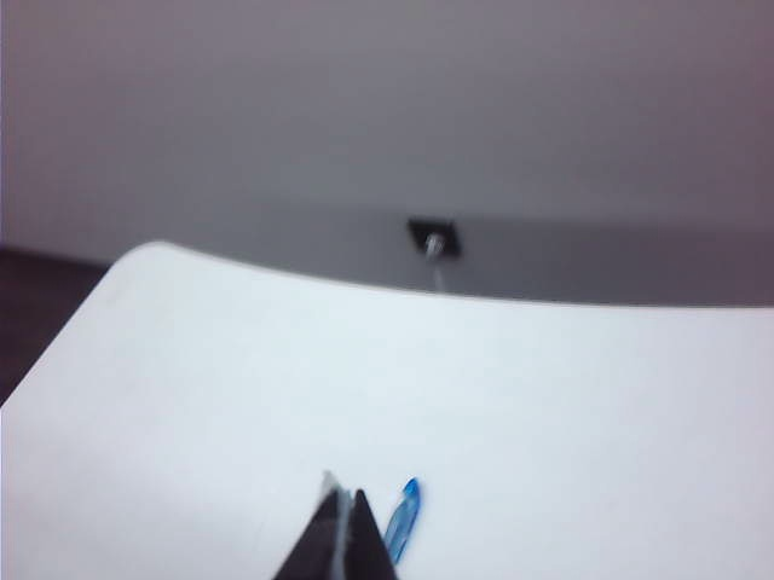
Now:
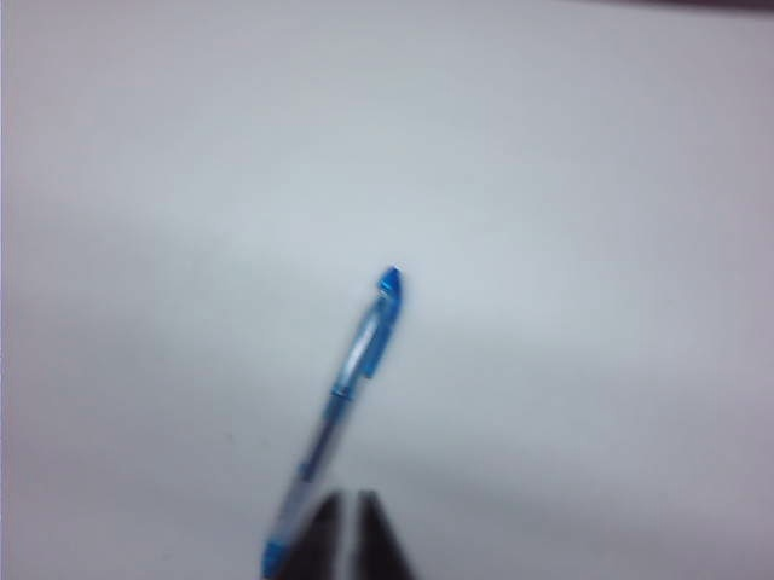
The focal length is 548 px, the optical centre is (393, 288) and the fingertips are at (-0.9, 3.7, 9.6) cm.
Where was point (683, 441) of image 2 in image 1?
out of view
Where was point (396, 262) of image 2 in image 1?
[415, 475]
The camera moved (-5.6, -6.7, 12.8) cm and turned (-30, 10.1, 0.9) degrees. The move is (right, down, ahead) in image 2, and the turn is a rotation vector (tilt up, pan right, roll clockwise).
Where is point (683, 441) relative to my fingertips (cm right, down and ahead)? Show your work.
In image 1: out of view, so can't triangulate
Depth by eye ~ 24.1 cm
Right of the camera ~ 12.6 cm
Down from the camera ~ 6.7 cm
From the fingertips = (right, down, depth) - fingertips = (12.6, 6.7, 24.1) - (-0.9, 3.7, 9.6) = (13.5, 3.0, 14.5) cm
Between the fingers? no
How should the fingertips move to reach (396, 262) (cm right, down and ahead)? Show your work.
In image 1: (415, 475)
Lens distortion: small
With the camera's turn undone = (415, 475) rotated by (30, -10.1, -0.9) degrees = (317, 180)
Parallax in y = 180 - 262 = -82 px
Pixels from centre = 180 - 288 = -108 px
Depth = (focal length * move down - pixels from centre * move ahead) / parallax = (548 * (-6.7) - (-108) * 12.8) / (-82) = (-3671.6 - (-1382.4)) / (-82) = -2289.2 / (-82) = 27.9 cm
Right of the camera = (x - centre x) * depth / focal length = (396 - 393) * 27.9 / 548 = 0.2 cm
Down from the camera = (y - centre y) * depth / focal length = (262 - 288) * 27.9 / 548 = -1.3 cm
From the fingertips = (right, down, depth) - fingertips = (0.2, -1.3, 27.9) - (-0.9, 3.7, 9.6) = (1.1, -5.0, 18.3) cm
Between the fingers? no
